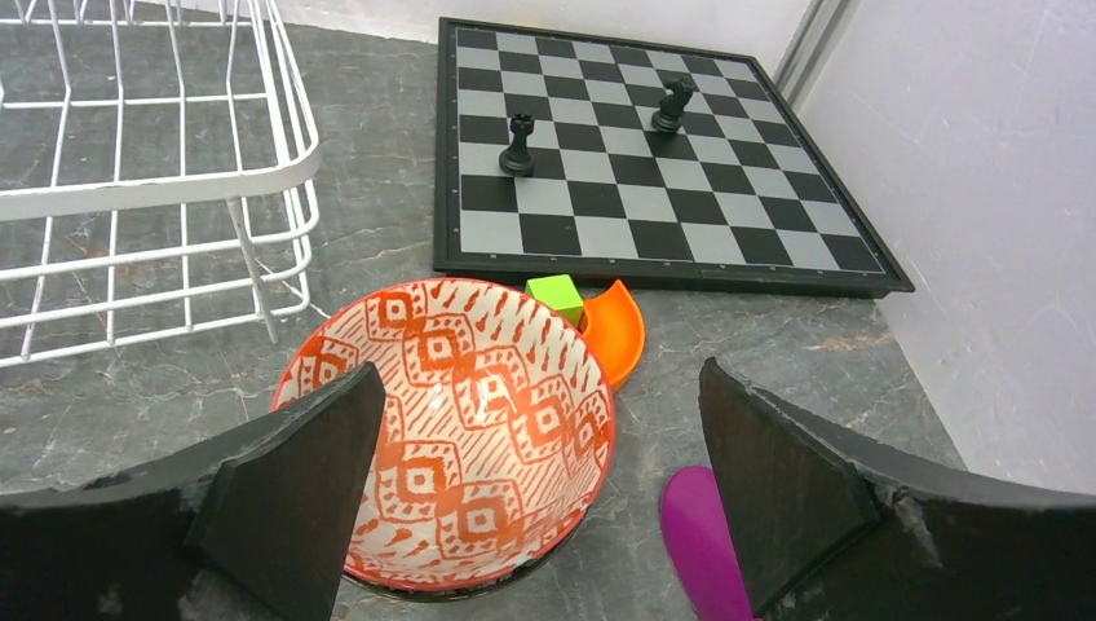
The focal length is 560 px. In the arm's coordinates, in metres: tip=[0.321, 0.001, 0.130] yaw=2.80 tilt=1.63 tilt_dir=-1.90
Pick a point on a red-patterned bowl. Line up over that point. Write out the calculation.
Red-patterned bowl: at (489, 471)
Where the gripper would land: (501, 506)
Gap right in the image ≈ -0.005 m
Gap up in the image ≈ 0.016 m
Image right, in the arm's axes = (cos(yaw), sin(yaw)) = (cos(2.80), sin(2.80)) = (-0.942, 0.335)
Image up, in the arm's axes = (-sin(yaw), cos(yaw)) = (-0.335, -0.942)
Move = gap right × image right + gap up × image up = -0.005 × (-0.942, 0.335) + 0.016 × (-0.335, -0.942) = (-0.001, -0.017) m
New position = tip + move = (0.321, 0.001) + (-0.001, -0.017) = (0.320, -0.016) m
Distance to move = √((-0.001)² + (-0.017)²) = 0.017 m
Lined up before moving (within 0.02 m)? 0.017 < 0.02, so yes
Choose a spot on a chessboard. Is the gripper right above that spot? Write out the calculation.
Chessboard: at (710, 206)
Where the gripper would land: (501, 506)
Gap right in the image ≈ 0.133 m
Gap up in the image ≈ 0.223 m
Image right, in the arm's axes = (cos(yaw), sin(yaw)) = (cos(2.80), sin(2.80)) = (-0.942, 0.335)
Image up, in the arm's axes = (-sin(yaw), cos(yaw)) = (-0.335, -0.942)
Move = gap right × image right + gap up × image up = 0.133 × (-0.942, 0.335) + 0.223 × (-0.335, -0.942) = (-0.200, -0.166) m
New position = tip + move = (0.321, 0.001) + (-0.200, -0.166) = (0.121, -0.165) m
Distance to move = √((-0.200)² + (-0.166)²) = 0.260 m
Lined up (within 0.02 m)? 0.260 ≥ 0.02, so no
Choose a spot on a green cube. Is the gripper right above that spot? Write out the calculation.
Green cube: at (553, 290)
Where the gripper would land: (501, 506)
Gap right in the image ≈ 0.023 m
Gap up in the image ≈ 0.125 m
Image right, in the arm's axes = (cos(yaw), sin(yaw)) = (cos(2.80), sin(2.80)) = (-0.942, 0.335)
Image up, in the arm's axes = (-sin(yaw), cos(yaw)) = (-0.335, -0.942)
Move = gap right × image right + gap up × image up = 0.023 × (-0.942, 0.335) + 0.125 × (-0.335, -0.942) = (-0.064, -0.110) m
New position = tip + move = (0.321, 0.001) + (-0.064, -0.110) = (0.257, -0.109) m
Distance to move = √((-0.064)² + (-0.110)²) = 0.127 m
Lined up (within 0.02 m)? 0.127 ≥ 0.02, so no
